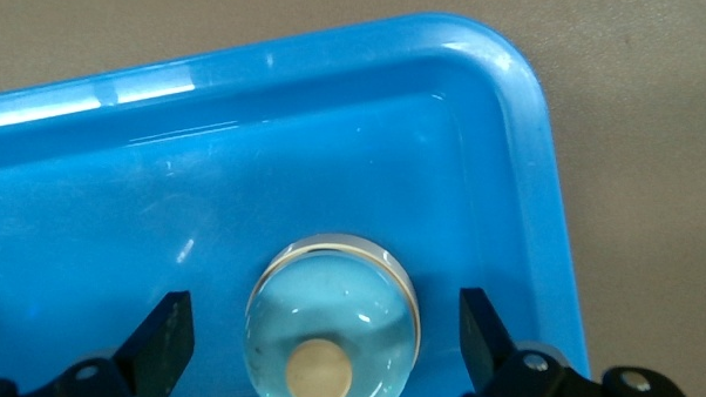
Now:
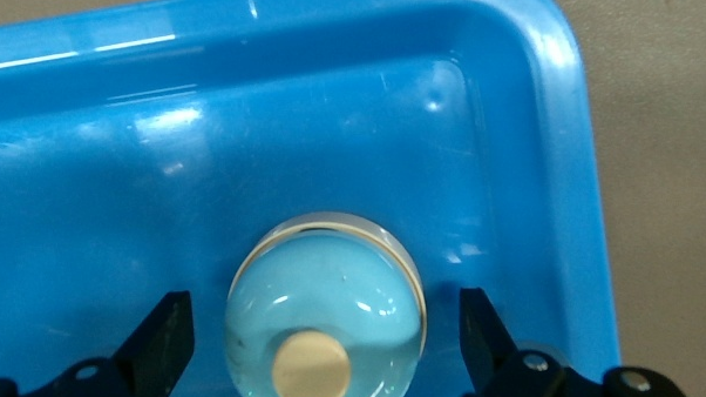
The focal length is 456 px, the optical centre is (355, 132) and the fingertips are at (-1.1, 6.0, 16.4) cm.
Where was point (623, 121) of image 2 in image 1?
[592, 147]
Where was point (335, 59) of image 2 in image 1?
[335, 100]
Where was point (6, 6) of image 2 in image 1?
[48, 58]
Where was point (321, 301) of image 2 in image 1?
[326, 313]
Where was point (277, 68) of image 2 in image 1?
[284, 109]
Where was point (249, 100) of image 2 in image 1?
[260, 137]
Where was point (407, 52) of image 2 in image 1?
[398, 93]
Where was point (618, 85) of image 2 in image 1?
[587, 115]
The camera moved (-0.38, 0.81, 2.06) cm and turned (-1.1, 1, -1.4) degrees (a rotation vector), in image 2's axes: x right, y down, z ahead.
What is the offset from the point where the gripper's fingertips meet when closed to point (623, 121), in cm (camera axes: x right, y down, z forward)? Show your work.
In image 1: (592, 147)
Lens distortion: small
Without the rotation = (592, 147) rotated by (1.1, -1, 1.4) degrees = (582, 144)
Disparity in x = 582 − 623 = -41 px
Pixels from centre = 582 − 355 = 227 px
Depth = (focal length × move right − pixels from centre × move ahead) / disparity = (456 × (-0.38) − 227 × 2.06) / (-41) = (-173.28 − 467.62) / (-41) = -640.9 / (-41) = 15.6 cm
Right of the camera = (x − centre x) × depth / focal length = (623 − 355) × 15.6 / 456 = 9.2 cm
Down from the camera = (y − centre y) × depth / focal length = (121 − 132) × 15.6 / 456 = -0.4 cm
Offset = (right, down, depth) − fingertips = (9.2, -0.4, 15.6) − (-1.1, 6.0, 16.4) = (10.3, -6.4, -0.8) cm
Would closing now pinch that exact spot? no
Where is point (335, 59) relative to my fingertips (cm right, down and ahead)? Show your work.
In image 1: (335, 100)
Lens distortion: small
Without the rotation = (335, 100) rotated by (1.1, -1, 1.4) degrees = (328, 91)
Disparity in y = 91 − 59 = 32 px
Pixels from centre = 91 − 132 = -41 px
Depth = (focal length × move down − pixels from centre × move ahead) / disparity = (456 × 0.81 − (-41) × 2.06) / 32 = (369.36 − (-84.46)) / 32 = 453.82 / 32 = 14.2 cm
Right of the camera = (x − centre x) × depth / focal length = (335 − 355) × 14.2 / 456 = -0.6 cm
Down from the camera = (y − centre y) × depth / focal length = (59 − 132) × 14.2 / 456 = -2.3 cm
Offset = (right, down, depth) − fingertips = (-0.6, -2.3, 14.2) − (-1.1, 6.0, 16.4) = (0.5, -8.3, -2.2) cm
Would closing now pinch that exact spot? no
